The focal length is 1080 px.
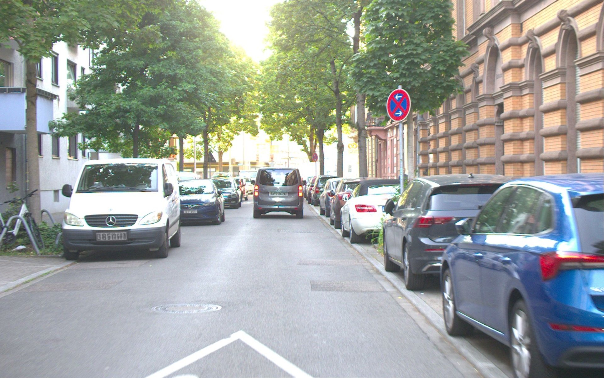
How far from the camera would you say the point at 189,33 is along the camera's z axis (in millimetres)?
34927

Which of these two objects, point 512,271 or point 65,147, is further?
point 65,147

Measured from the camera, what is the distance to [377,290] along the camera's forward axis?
14.0 meters

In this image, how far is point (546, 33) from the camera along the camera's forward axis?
26307 mm

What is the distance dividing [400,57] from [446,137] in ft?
79.8

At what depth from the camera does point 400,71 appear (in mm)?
20874

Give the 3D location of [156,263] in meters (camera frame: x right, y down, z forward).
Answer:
(-2.45, 1.33, 18.41)

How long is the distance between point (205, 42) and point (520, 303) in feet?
95.0

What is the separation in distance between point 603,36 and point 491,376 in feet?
49.7

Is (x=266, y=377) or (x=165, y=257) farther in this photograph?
(x=165, y=257)

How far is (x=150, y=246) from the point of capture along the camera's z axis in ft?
63.1

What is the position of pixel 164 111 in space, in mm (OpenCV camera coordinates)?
(-4285, -2312, 33956)

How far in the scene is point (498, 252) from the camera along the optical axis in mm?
8064

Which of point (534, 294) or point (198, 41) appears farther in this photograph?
point (198, 41)

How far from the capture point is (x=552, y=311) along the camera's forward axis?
6.77 m

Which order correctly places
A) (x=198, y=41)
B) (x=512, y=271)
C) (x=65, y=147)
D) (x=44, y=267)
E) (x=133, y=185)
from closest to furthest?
(x=512, y=271)
(x=44, y=267)
(x=133, y=185)
(x=198, y=41)
(x=65, y=147)

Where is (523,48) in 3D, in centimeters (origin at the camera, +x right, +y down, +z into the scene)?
(589, -356, 2835)

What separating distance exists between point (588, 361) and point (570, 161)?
60.4 feet

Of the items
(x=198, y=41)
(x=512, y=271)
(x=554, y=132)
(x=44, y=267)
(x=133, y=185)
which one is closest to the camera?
(x=512, y=271)

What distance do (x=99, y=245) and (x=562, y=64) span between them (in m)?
12.0

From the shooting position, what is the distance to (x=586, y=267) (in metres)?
6.75

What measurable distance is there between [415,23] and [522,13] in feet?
30.1

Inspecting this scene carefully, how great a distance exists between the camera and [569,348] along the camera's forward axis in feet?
21.7
